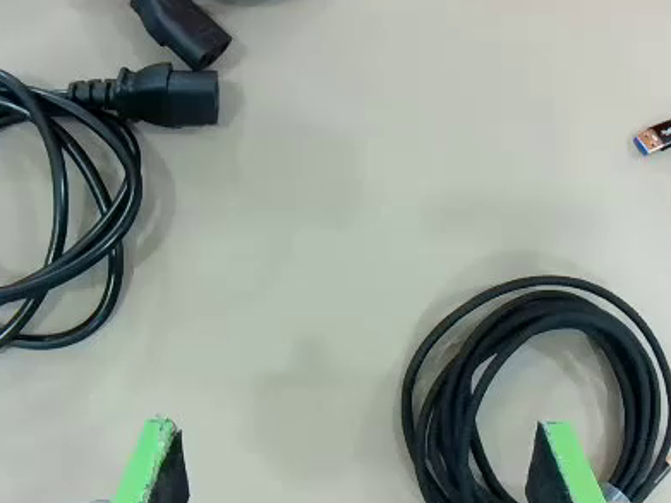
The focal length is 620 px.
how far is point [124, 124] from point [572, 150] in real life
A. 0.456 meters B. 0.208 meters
B. 0.208 meters
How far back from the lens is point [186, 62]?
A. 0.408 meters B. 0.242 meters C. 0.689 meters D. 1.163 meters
B. 0.242 meters
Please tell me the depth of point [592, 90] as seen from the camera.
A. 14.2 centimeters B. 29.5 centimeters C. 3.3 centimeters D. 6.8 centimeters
B. 29.5 centimeters
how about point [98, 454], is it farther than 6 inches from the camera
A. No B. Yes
B. Yes
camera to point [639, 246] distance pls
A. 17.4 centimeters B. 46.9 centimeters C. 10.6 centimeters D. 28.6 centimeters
D. 28.6 centimeters
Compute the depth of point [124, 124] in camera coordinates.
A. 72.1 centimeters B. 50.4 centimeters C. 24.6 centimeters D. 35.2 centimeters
C. 24.6 centimeters
